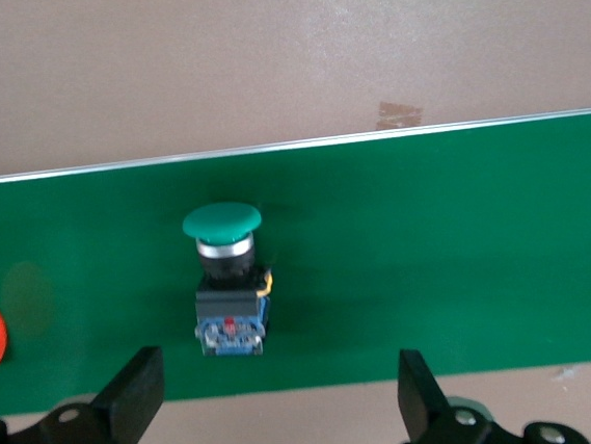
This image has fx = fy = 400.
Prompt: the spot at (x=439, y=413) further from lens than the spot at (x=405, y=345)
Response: no

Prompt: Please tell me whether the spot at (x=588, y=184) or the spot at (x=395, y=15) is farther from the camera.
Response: spot at (x=395, y=15)

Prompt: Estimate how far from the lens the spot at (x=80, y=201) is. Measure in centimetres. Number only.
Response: 22.4

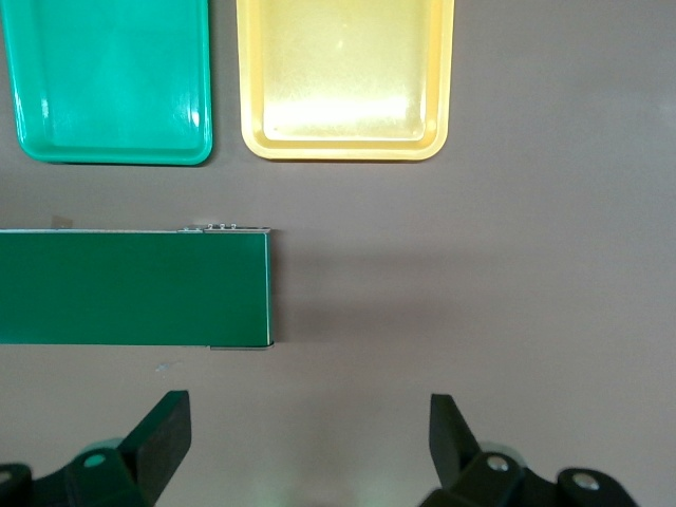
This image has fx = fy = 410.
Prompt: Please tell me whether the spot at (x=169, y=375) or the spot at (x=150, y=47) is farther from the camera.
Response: spot at (x=169, y=375)

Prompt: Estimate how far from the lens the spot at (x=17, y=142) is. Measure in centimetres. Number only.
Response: 55.0

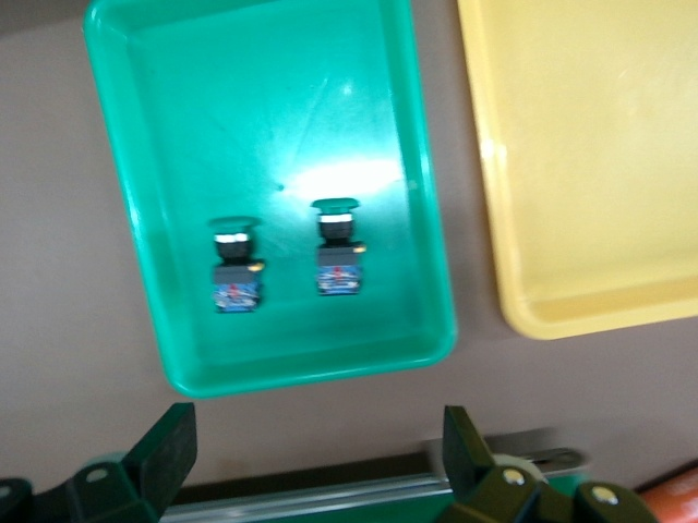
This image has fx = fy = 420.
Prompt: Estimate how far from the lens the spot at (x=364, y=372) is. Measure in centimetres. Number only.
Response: 36.0

